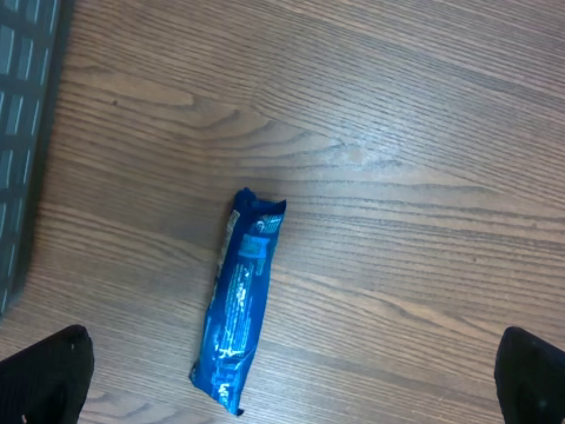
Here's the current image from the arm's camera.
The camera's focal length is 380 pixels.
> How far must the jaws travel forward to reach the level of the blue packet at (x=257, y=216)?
roughly 7.7 in
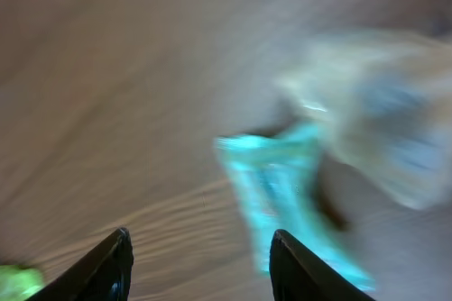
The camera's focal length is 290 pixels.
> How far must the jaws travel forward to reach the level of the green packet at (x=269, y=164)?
roughly 5.6 in
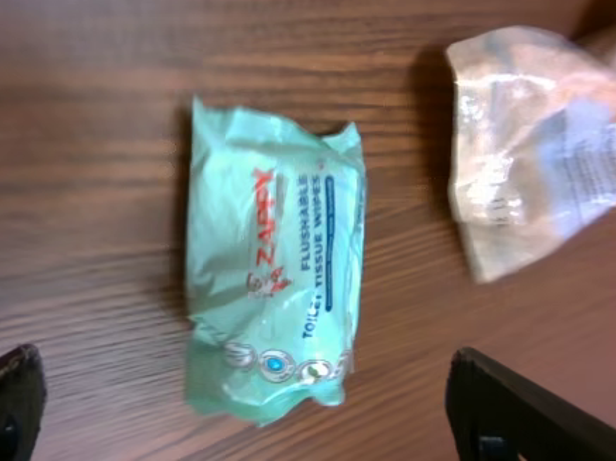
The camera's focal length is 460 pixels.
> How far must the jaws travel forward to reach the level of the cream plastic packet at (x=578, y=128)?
roughly 5.3 in
